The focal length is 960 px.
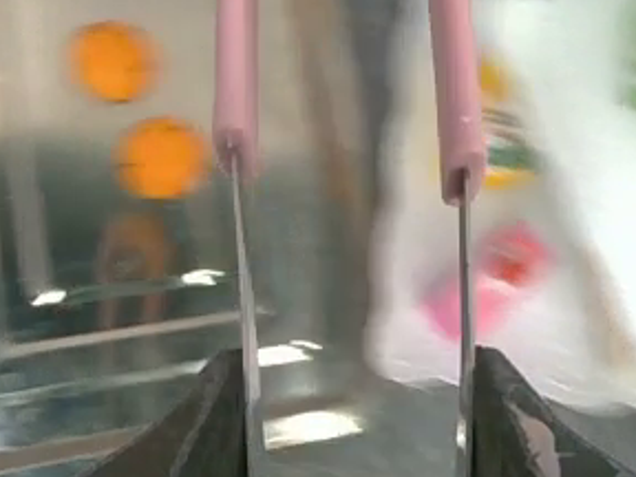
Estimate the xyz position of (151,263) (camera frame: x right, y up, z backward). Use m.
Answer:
(-0.083, -0.013, -0.488)

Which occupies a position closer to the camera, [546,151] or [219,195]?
[546,151]

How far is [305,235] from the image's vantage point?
1.673 ft

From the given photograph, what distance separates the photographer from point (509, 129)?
0.50m

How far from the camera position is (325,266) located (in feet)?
1.67

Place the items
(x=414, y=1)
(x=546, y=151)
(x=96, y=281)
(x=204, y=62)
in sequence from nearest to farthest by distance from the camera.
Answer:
1. (x=546, y=151)
2. (x=96, y=281)
3. (x=204, y=62)
4. (x=414, y=1)

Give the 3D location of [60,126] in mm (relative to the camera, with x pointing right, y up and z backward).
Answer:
(-129, 56, -491)

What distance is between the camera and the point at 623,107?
0.41 meters

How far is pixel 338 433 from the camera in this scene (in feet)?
1.61

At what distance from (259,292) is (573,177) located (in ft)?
0.59

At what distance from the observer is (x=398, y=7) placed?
21.69 inches

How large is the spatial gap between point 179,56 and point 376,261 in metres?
0.15

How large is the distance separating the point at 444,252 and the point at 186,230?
0.14m

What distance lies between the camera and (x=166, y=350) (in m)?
0.48

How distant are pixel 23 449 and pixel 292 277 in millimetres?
156

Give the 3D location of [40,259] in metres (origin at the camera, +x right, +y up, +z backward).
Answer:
(-0.135, -0.010, -0.476)

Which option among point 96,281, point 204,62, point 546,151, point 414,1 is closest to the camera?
point 546,151

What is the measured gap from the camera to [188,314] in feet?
1.60

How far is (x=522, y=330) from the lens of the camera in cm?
52.3

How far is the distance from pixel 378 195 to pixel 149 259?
12.8 centimetres

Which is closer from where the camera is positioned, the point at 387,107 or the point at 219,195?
the point at 219,195

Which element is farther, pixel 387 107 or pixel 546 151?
pixel 387 107

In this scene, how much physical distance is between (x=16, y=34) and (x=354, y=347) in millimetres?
236
